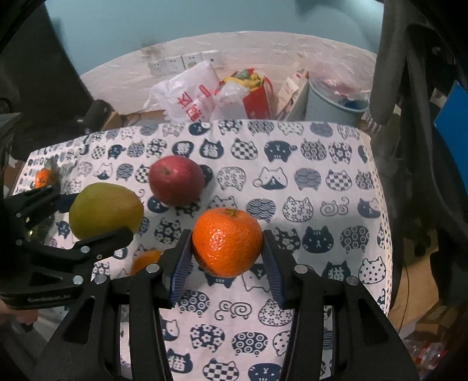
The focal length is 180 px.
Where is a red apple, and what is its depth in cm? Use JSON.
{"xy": [176, 179], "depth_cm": 21.0}
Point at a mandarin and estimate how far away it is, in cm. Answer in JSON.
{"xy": [226, 237], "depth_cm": 9.7}
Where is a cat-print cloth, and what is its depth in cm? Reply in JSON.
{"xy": [307, 180], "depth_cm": 23.8}
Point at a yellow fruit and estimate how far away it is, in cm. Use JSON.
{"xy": [103, 208], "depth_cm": 12.1}
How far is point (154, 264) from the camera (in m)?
0.078
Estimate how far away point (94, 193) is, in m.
0.123
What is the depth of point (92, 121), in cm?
73.1
